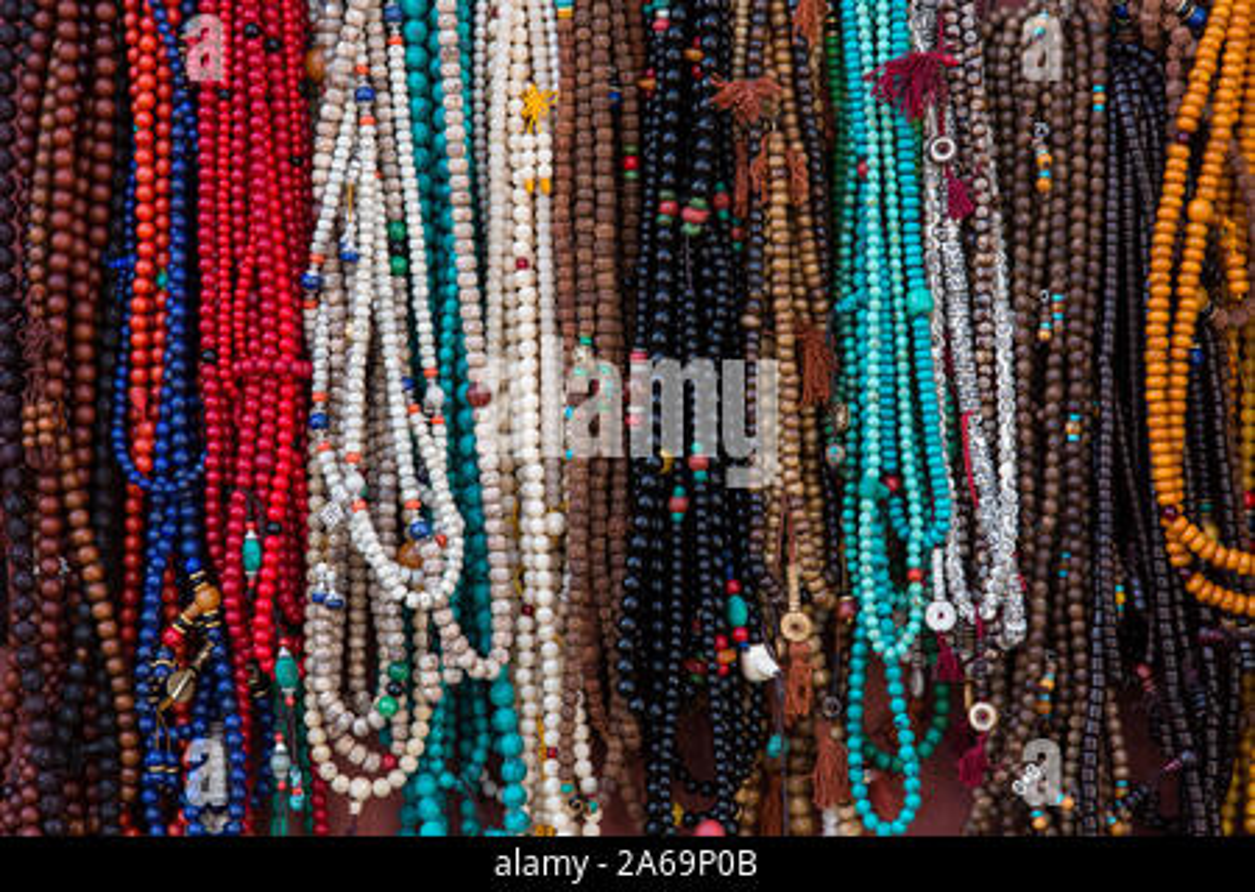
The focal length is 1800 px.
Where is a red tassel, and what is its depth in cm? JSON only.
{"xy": [799, 684], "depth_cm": 96.2}
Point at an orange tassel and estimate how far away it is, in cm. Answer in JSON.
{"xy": [829, 770], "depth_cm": 95.6}
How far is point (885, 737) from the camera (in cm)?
99.7
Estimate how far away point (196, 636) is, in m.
0.936
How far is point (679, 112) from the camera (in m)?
0.954
